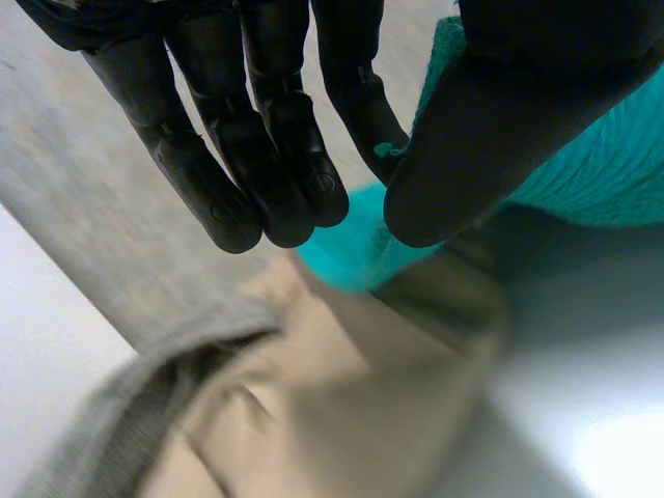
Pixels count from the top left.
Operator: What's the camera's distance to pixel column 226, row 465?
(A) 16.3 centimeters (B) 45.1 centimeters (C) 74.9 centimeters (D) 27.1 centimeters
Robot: (A)
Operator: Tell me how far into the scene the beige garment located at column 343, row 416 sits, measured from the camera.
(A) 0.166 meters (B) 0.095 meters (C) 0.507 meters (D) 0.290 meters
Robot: (A)
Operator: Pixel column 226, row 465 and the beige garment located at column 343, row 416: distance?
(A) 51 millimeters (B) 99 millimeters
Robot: (A)
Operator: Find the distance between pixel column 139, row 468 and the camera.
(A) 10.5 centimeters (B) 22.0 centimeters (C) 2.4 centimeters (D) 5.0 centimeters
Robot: (B)
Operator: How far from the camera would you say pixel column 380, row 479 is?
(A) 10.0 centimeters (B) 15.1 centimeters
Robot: (B)
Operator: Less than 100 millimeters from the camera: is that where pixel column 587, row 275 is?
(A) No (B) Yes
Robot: (A)
